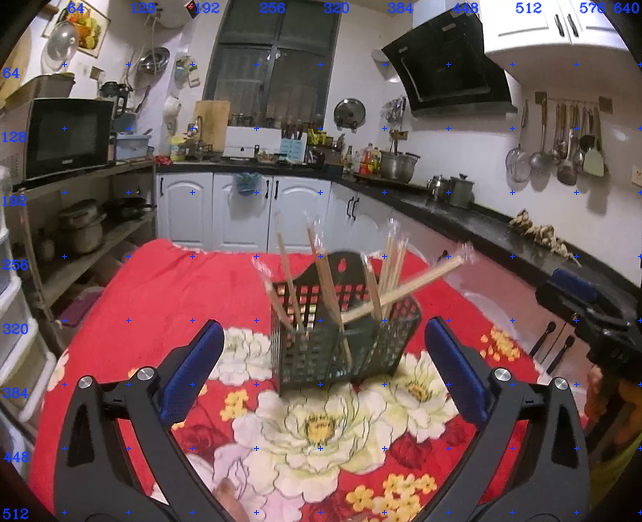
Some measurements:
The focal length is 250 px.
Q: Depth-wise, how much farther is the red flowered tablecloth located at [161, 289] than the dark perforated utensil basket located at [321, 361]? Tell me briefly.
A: About 0.14 m.
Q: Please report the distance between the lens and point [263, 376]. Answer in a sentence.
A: The depth is 0.29 m.
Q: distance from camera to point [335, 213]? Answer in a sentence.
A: The camera is 1.63 m from point [335, 213].
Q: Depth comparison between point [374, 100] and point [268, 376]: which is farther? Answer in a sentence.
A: It's point [374, 100].
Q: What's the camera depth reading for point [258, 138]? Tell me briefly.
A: 1.95 m or so.
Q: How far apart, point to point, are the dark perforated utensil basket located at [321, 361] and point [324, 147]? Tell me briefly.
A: Best guess: 2.06 m.
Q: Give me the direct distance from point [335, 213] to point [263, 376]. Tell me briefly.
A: Looks like 1.42 m.
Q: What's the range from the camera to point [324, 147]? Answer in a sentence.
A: It's roughly 2.03 m from the lens.
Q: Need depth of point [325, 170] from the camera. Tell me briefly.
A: Somewhere near 1.93 m.
